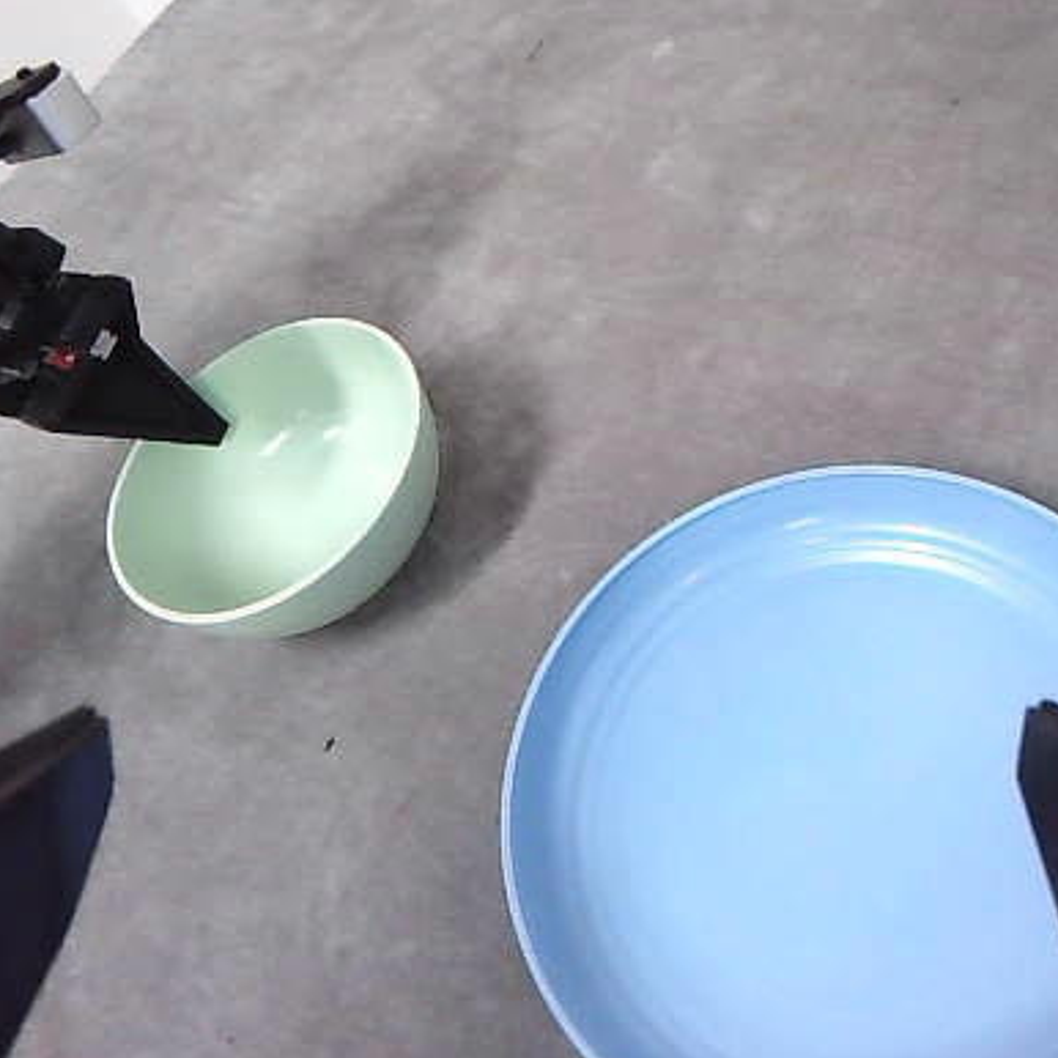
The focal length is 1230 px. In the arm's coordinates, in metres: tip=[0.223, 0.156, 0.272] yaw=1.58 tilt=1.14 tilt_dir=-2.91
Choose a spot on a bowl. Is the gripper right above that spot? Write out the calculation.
Bowl: at (272, 533)
Where the gripper would land: below the image
Offset right in the image ≈ -0.233 m
Offset up in the image ≈ 0.248 m
Image right, in the arm's axes = (cos(yaw), sin(yaw)) = (cos(1.58), sin(1.58)) = (-0.009, 1.000)
Image up, in the arm's axes = (-sin(yaw), cos(yaw)) = (-1.000, -0.009)
Move = offset right * image right + offset up * image up = -0.233 * (-0.009, 1.000) + 0.248 * (-1.000, -0.009) = (-0.246, -0.235) m
New position = tip + move = (0.223, 0.156) + (-0.246, -0.235) = (-0.023, -0.079) m
Length of the move = sqrt((-0.246)^2 + (-0.235)^2) = 0.340 m
Lined up (within 0.02 m)? 0.340 >= 0.02, so no
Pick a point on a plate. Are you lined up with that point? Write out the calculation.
Plate: at (777, 889)
Where the gripper would land: below the image
Offset right in the image ≈ -0.045 m
Offset up in the image ≈ 0.078 m
Image right, in the arm's axes = (cos(yaw), sin(yaw)) = (cos(1.58), sin(1.58)) = (-0.009, 1.000)
Image up, in the arm's axes = (-sin(yaw), cos(yaw)) = (-1.000, -0.009)
Move = offset right * image right + offset up * image up = -0.045 * (-0.009, 1.000) + 0.078 * (-1.000, -0.009) = (-0.078, -0.046) m
New position = tip + move = (0.223, 0.156) + (-0.078, -0.046) = (0.145, 0.110) m
Length of the move = sqrt((-0.078)^2 + (-0.046)^2) = 0.091 m
Lined up (within 0.02 m)? 0.091 >= 0.02, so no
